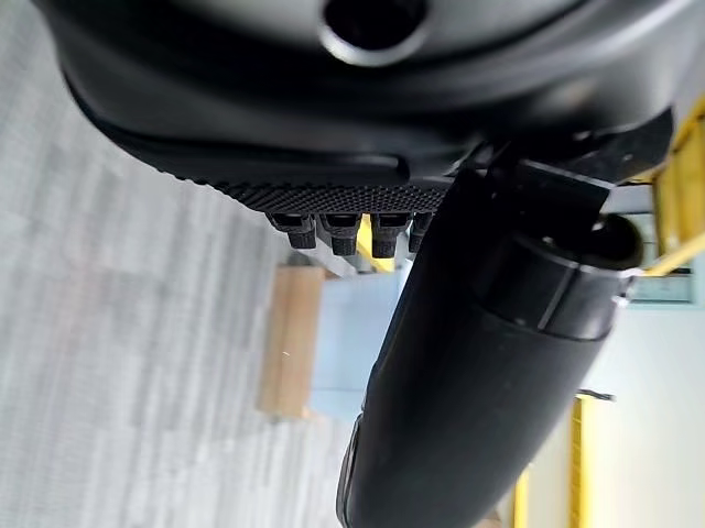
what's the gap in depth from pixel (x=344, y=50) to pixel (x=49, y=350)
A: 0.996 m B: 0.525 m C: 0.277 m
B
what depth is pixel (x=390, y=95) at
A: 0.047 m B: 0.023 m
A
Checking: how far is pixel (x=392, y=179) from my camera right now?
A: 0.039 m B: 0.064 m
B
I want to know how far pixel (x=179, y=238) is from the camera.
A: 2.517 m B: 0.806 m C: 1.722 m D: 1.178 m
B
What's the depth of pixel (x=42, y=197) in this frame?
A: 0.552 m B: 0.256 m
A
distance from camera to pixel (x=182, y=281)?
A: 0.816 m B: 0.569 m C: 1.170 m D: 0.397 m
A
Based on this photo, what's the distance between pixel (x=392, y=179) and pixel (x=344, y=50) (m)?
0.025 m
